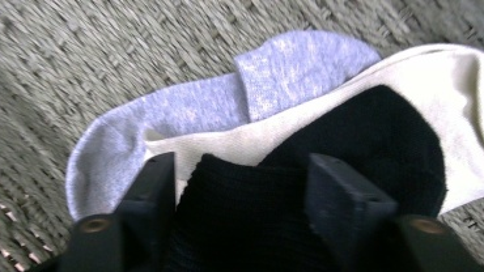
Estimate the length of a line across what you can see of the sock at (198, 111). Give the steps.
Actual size ≈ 13.3 cm
Endpoints: (66, 185), (338, 35)
Apparent size = √((338 - 66)² + (185 - 35)²) = 311 px
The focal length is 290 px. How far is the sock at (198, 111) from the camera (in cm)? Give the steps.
Depth = focal length · actual size / apparent size = 290 · 13.3 / 311 = 12.4 cm
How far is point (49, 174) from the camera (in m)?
0.153
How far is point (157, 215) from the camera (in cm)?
7.1
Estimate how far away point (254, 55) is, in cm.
12.2
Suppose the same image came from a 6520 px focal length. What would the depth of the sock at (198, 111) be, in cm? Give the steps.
Depth = focal length · actual size / apparent size = 6520 · 13.3 / 311 = 278.8 cm
